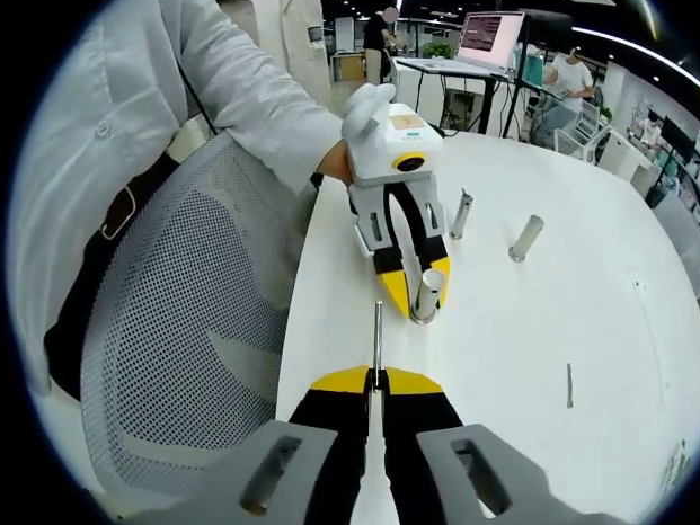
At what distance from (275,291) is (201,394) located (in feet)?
0.486

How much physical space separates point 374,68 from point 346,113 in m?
3.667

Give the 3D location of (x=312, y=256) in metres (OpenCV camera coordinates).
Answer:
(-0.045, -0.008, 0.285)

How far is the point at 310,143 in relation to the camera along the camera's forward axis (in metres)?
0.236

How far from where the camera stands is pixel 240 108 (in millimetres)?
221

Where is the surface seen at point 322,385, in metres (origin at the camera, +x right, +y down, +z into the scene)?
(-0.011, 0.048, 0.084)

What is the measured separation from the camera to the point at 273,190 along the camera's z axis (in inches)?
11.56

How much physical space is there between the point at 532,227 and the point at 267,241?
1.024 feet

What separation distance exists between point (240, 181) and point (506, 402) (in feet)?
1.203

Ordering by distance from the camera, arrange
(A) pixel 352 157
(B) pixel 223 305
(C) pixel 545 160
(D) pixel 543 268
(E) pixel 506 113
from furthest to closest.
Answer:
(E) pixel 506 113 > (C) pixel 545 160 > (D) pixel 543 268 > (B) pixel 223 305 > (A) pixel 352 157

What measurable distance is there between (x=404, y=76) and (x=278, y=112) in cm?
183.8

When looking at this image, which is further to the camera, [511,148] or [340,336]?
[511,148]

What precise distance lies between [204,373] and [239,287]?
0.096m

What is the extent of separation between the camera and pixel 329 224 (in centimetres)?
31.7

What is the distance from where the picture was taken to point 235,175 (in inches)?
9.64

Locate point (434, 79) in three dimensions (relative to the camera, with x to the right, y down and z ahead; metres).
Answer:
(0.623, -1.426, 1.360)

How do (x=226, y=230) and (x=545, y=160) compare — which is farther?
(x=545, y=160)

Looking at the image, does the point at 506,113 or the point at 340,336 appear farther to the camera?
the point at 506,113

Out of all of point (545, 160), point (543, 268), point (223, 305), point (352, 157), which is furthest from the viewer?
point (545, 160)

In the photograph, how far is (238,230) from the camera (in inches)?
9.47

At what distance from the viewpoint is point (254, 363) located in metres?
0.220

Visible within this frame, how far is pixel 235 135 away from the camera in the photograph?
0.241 m

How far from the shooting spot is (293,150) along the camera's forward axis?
242 mm
